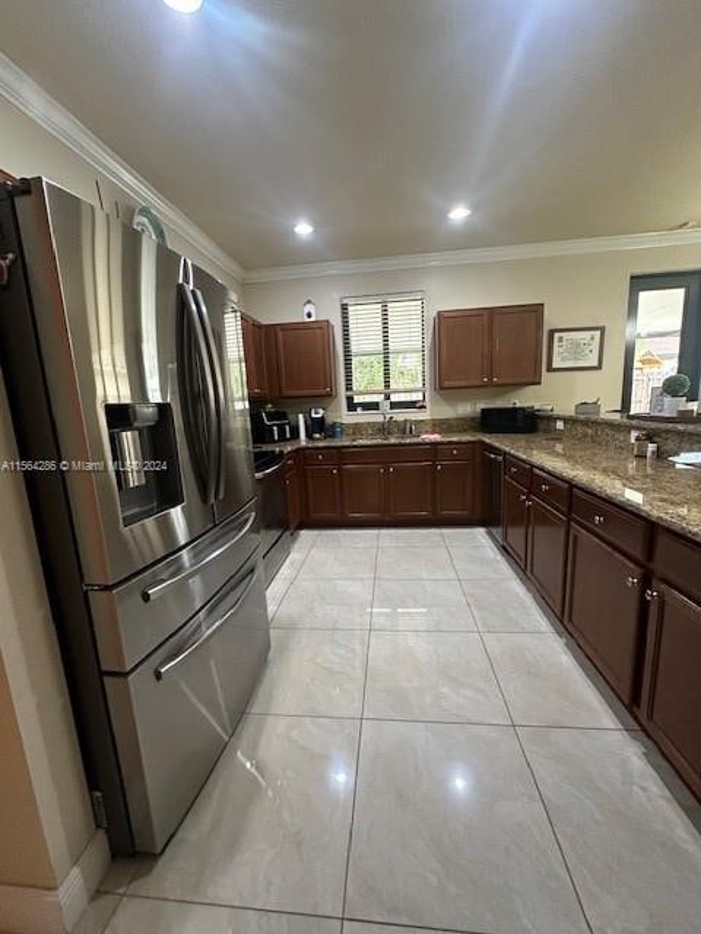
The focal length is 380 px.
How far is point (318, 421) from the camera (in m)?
4.277
